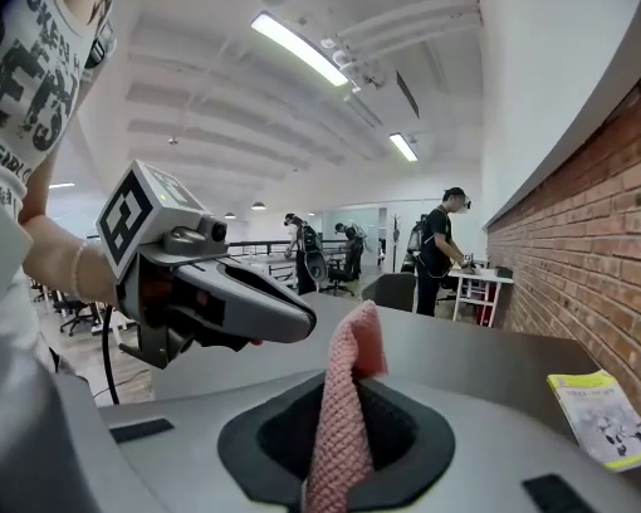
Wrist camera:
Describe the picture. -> A person's arm with a marker-covered gripper device is near a pink textured cloth at a grey table, with people working in a bright room behind.
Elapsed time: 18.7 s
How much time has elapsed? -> 18.7 seconds have elapsed.
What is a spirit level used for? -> It is used to check whether a surface is level or upright.
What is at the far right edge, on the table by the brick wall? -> It is a book or magazine with a yellow and white cover.
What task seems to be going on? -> Handling a cloth with a gripper
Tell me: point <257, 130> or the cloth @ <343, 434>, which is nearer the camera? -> The cloth @ <343, 434>.
